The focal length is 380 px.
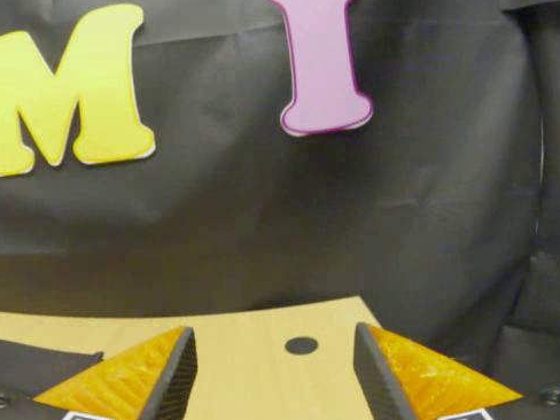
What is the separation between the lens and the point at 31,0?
49.5 centimetres

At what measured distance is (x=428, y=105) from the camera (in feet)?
2.072

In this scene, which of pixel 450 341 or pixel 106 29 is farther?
pixel 450 341

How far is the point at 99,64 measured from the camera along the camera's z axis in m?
0.541

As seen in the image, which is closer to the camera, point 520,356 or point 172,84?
point 172,84

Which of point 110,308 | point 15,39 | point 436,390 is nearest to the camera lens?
point 436,390

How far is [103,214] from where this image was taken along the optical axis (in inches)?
23.69

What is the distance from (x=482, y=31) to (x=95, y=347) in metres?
1.050

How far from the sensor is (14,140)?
0.551m

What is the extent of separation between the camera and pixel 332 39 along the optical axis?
0.563 m

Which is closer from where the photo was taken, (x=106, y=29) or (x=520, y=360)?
(x=106, y=29)

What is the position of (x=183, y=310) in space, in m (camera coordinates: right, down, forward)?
(-0.197, 0.237, 0.713)

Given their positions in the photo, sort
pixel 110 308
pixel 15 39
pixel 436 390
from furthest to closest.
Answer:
1. pixel 110 308
2. pixel 15 39
3. pixel 436 390

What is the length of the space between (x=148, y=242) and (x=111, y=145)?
0.208 m

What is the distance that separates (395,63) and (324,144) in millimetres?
222

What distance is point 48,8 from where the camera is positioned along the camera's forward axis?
1.658ft

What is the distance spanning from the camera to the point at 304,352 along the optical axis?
55.5cm

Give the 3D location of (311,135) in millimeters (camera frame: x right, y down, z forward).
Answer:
(54, -142, 611)

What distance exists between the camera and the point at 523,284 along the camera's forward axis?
2.333 feet

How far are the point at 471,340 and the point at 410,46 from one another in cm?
76.6

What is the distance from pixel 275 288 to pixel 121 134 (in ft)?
1.450

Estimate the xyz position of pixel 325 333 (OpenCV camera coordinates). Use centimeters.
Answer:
(8.0, 24.7, 61.1)

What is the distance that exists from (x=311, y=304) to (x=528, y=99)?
0.667 m
